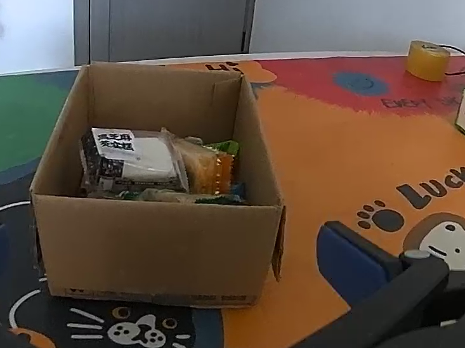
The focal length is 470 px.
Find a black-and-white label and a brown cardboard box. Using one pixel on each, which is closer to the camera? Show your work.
Black-and-white label: at (114, 143), depth ~ 33.8 cm
Brown cardboard box: at (104, 249), depth ~ 27.7 cm
Comparison: 27.7 < 33.8
Closer to the camera: brown cardboard box
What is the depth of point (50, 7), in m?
1.951
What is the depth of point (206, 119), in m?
0.450
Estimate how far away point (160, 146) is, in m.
0.364
